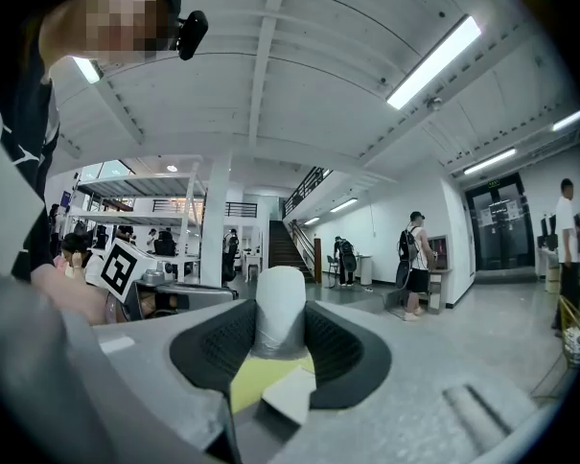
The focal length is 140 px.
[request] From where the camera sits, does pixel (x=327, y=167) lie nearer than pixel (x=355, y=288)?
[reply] yes
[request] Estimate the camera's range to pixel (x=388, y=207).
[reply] 10.5 feet
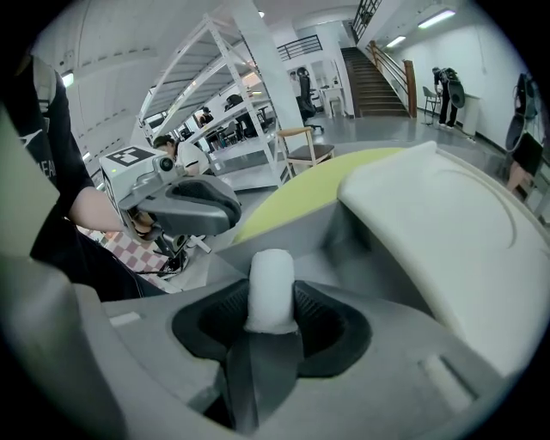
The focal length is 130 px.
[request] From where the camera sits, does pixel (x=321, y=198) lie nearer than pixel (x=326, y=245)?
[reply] no
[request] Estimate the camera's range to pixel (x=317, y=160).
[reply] 3.4 feet
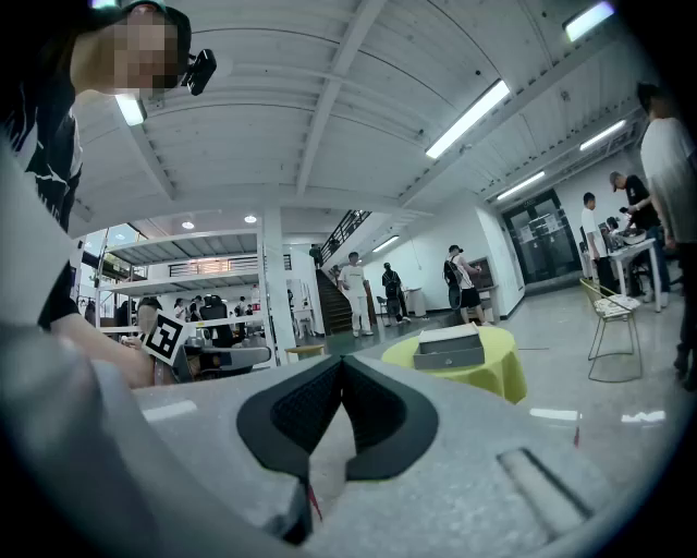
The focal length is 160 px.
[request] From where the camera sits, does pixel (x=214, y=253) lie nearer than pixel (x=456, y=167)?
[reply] yes
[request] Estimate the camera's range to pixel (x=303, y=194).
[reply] 7.8 feet
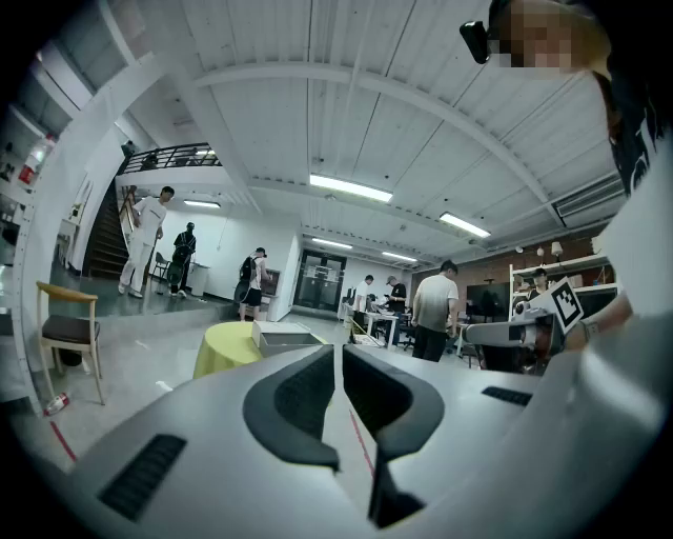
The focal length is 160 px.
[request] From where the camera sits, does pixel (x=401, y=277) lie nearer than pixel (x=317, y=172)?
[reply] no
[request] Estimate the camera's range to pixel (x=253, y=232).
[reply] 12.5 feet
